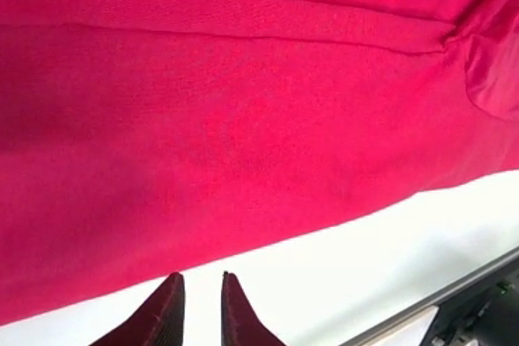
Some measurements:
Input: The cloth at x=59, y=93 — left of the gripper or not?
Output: yes
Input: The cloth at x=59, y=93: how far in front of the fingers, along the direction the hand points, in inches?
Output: 2.0 in or so.
